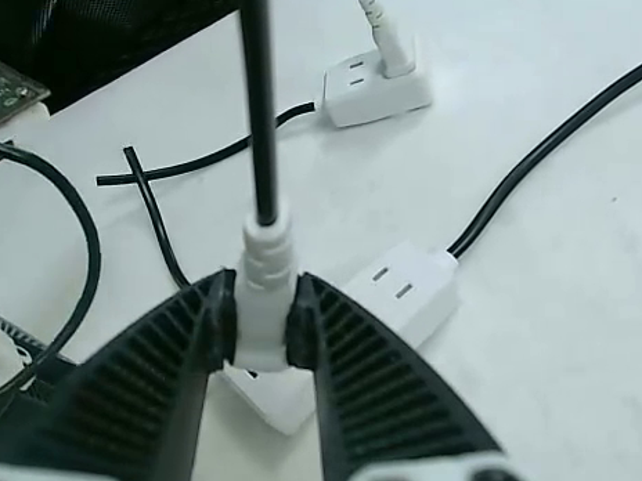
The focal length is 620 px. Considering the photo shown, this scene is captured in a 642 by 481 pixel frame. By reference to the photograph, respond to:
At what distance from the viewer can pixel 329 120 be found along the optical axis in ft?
1.08

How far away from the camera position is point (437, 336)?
23.8 centimetres

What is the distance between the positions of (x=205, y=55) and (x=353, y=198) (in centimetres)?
18.8

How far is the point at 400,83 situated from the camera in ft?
0.97

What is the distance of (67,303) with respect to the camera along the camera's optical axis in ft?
1.13

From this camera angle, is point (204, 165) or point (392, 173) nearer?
point (392, 173)

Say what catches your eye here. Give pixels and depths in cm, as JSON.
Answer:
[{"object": "white outlet block", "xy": [280, 395], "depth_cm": 23.3}]

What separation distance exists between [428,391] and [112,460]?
0.05 meters

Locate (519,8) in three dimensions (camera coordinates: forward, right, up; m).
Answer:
(0.310, 0.098, 0.115)

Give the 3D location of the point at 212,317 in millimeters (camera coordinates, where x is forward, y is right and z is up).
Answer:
(122, -21, -15)

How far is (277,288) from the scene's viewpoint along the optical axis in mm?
128

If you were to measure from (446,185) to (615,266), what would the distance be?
2.98 inches

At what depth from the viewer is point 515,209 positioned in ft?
0.83

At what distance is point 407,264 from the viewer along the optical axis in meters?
0.24

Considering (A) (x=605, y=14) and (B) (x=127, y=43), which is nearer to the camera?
(A) (x=605, y=14)

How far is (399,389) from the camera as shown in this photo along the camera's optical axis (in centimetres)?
10.1

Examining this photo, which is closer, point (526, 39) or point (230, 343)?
point (230, 343)

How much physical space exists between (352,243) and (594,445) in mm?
122
